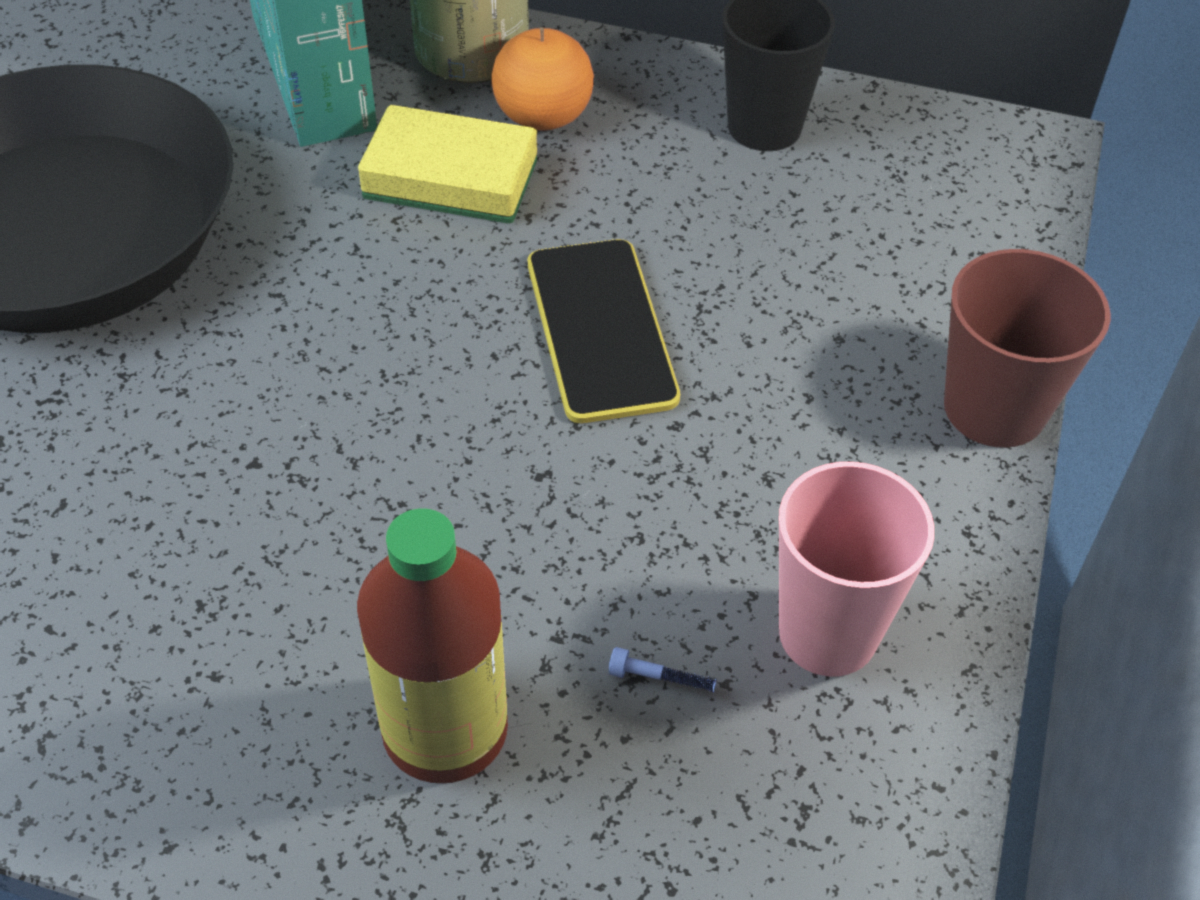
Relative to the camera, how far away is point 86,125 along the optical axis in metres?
1.08

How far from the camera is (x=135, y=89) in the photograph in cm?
106.8

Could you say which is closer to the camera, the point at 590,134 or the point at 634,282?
the point at 634,282

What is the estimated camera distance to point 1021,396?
2.870ft

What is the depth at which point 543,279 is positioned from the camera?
1.00m

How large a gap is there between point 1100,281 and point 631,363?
1.12 metres

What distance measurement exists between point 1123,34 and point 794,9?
133.1 centimetres

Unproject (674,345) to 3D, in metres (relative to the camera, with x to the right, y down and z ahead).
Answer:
(0.048, -0.067, 0.973)

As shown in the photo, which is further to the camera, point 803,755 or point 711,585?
point 711,585

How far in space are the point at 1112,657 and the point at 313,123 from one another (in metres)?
0.77

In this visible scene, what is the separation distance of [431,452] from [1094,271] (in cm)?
123.8

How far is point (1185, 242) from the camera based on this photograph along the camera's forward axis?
1.93 metres

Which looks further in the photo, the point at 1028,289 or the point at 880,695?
the point at 1028,289

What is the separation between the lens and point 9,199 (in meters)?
1.04

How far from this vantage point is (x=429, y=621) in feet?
2.23

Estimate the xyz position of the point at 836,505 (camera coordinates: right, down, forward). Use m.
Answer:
(0.124, 0.029, 0.801)

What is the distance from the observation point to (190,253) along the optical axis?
0.98 meters
